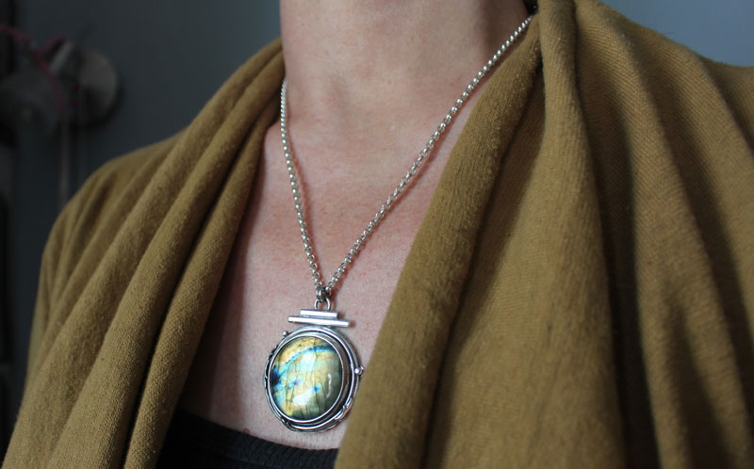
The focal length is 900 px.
Find the depth of the iridescent blue-green stone located at (305, 378). In meters, please. A rough figure will do.
=> 0.32
The silver bezel setting located at (345, 385): how wide? In meters, please. A rough figure will do.
=> 0.04
Is the width of the iridescent blue-green stone located at (305, 378) above 0.04 m? Write 1 for yes and 0 for no.
=> 0
